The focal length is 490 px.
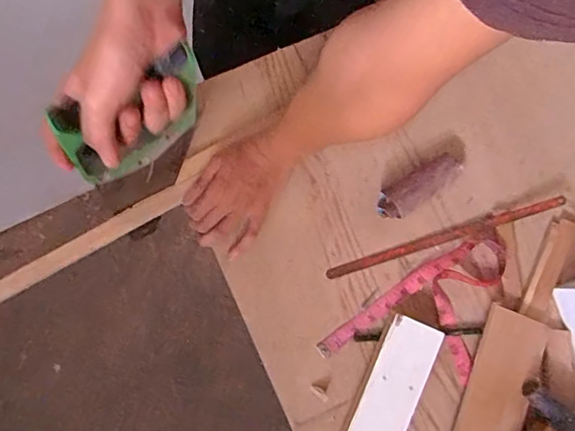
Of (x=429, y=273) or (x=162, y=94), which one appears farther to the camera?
(x=429, y=273)

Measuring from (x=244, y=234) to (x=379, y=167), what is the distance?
0.625 ft

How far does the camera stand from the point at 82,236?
569 millimetres

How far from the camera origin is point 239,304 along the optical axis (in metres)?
0.588

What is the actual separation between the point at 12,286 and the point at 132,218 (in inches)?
6.14

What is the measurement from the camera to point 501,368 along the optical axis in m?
0.597

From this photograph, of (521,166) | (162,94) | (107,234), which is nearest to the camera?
(162,94)

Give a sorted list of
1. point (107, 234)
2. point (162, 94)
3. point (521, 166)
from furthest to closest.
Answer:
point (521, 166) > point (107, 234) > point (162, 94)

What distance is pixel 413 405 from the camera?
58.0 centimetres

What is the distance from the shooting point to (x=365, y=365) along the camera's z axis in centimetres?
59.2

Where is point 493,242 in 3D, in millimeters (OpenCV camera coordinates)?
(256, 33, 629)

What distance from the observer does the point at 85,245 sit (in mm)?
571

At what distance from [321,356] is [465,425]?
0.186 m

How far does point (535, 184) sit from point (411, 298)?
0.221 metres

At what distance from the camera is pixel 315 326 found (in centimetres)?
60.0

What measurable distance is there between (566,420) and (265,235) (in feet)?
1.357

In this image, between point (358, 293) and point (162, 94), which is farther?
point (358, 293)

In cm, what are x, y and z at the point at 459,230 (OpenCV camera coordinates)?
(21.5, 1.9, 63.1)

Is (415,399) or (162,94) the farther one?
(415,399)

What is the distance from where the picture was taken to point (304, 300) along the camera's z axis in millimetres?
600

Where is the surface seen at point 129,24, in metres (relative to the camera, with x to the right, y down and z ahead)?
(-0.104, -0.126, 0.320)

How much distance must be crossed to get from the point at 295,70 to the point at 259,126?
91mm

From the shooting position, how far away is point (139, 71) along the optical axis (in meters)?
0.336
